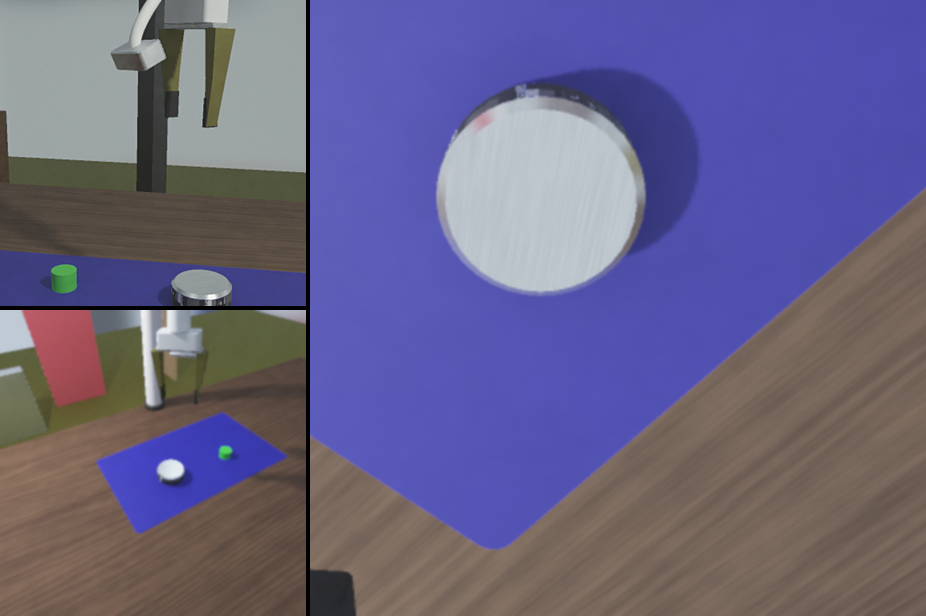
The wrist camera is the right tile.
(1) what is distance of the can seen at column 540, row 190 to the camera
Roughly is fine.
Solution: 0.31 metres
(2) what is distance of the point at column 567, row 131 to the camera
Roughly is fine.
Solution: 0.30 metres
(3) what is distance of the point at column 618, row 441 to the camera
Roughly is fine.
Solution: 0.41 metres
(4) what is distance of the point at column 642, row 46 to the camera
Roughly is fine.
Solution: 0.32 metres
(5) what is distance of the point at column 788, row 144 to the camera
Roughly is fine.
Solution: 0.35 metres
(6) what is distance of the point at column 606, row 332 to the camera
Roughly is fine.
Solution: 0.38 metres
